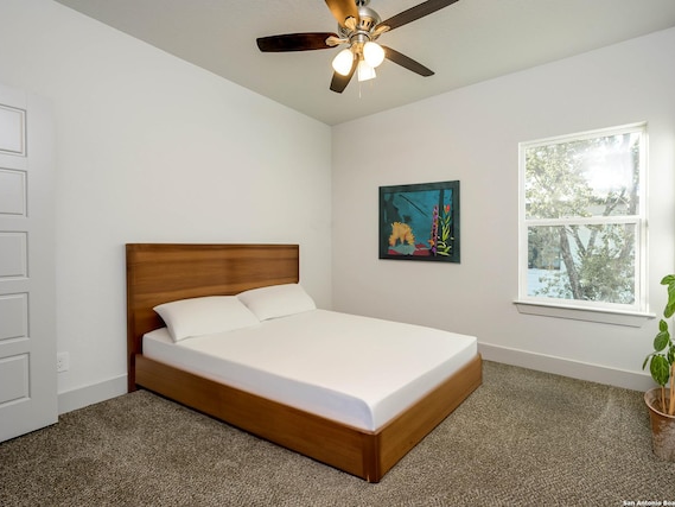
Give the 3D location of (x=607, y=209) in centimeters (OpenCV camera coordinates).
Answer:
(221, -36, 288)

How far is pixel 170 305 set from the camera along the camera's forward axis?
2.81 metres

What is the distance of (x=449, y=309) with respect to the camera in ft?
12.1

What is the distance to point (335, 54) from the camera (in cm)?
288

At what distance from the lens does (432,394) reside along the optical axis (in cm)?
209

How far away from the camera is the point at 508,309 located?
3.31m

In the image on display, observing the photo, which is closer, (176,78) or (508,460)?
(508,460)

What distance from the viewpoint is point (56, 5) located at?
237 cm

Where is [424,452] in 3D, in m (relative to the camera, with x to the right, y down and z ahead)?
(0.47, 1.08, 1.93)

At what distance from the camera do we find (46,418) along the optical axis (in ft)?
7.38

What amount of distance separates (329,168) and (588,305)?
319 cm

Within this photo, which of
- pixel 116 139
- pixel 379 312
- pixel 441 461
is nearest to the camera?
pixel 441 461

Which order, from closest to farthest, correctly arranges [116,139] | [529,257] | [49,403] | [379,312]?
[49,403]
[116,139]
[529,257]
[379,312]

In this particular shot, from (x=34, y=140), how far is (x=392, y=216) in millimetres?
3088

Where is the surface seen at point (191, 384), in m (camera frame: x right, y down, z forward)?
(-0.95, 0.86, 2.38)

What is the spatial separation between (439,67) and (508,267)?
6.21ft

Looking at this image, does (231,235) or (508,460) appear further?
(231,235)

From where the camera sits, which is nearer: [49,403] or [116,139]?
[49,403]

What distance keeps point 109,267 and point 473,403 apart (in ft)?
9.22

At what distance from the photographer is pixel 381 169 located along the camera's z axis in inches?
164

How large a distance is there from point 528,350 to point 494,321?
14.9 inches

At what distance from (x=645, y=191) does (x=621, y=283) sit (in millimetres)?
729

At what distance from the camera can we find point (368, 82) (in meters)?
3.40
